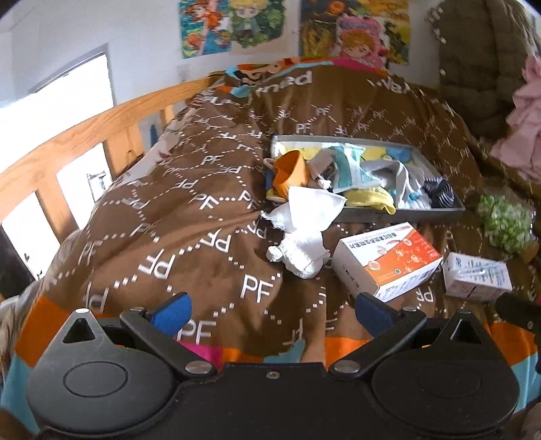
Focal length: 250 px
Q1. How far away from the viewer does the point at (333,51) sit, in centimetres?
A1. 88.5

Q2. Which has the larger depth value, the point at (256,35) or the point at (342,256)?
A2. point at (256,35)

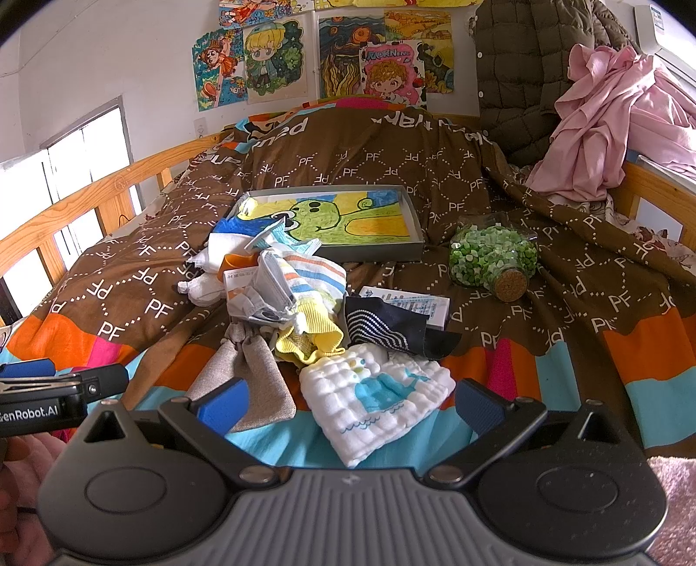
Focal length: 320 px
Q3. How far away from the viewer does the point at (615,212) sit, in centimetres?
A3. 41.0

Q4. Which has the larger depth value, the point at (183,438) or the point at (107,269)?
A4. point at (107,269)

